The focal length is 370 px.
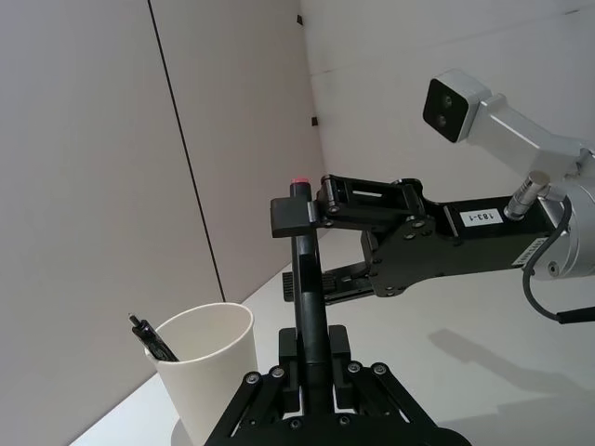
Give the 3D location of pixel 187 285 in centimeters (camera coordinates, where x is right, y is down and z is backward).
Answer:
(-15.3, 9.3, -50.1)

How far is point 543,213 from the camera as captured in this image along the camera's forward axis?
0.194 metres

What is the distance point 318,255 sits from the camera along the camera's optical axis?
0.593 feet

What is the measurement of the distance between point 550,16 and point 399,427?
67.6 cm

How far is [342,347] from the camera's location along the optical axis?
158mm

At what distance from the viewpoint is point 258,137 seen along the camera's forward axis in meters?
0.640

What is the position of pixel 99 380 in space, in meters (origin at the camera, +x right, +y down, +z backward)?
(-0.215, 0.176, -0.391)

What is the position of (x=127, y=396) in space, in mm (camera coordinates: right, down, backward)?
(-197, 206, -418)

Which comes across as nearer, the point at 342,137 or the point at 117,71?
the point at 117,71

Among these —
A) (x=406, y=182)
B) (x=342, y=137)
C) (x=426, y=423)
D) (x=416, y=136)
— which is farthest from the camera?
(x=342, y=137)

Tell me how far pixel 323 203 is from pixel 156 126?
36.4 cm

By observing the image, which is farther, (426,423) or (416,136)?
(416,136)

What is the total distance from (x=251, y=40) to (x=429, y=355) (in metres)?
0.550

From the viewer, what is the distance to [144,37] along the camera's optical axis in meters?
0.443

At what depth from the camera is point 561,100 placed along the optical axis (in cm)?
58.1

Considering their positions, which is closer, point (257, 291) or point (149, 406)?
point (149, 406)

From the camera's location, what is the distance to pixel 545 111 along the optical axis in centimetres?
59.7

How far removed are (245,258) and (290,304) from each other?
10.8 centimetres

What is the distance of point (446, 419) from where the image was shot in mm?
318

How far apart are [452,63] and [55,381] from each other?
0.725m

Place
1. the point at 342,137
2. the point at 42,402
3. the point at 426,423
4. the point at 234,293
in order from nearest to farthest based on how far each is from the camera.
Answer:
1. the point at 426,423
2. the point at 42,402
3. the point at 234,293
4. the point at 342,137

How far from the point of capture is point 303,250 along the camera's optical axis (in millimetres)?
179

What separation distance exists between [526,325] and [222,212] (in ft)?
1.411
